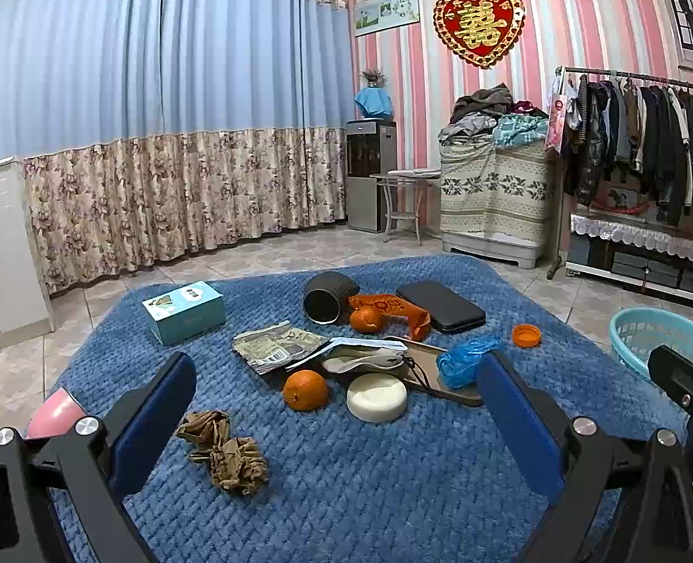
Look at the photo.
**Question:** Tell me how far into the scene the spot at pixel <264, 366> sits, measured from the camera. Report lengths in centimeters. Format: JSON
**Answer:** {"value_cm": 36.0}

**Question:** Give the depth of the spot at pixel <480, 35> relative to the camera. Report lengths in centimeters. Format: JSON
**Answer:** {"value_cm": 206.6}

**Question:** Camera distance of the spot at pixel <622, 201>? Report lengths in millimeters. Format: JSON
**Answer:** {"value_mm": 1766}

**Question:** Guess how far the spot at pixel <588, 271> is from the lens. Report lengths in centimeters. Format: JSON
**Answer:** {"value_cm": 179.2}

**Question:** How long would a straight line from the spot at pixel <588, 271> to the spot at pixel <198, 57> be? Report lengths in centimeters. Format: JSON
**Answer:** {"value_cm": 307.2}

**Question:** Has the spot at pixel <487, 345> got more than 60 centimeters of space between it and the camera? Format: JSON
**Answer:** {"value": false}

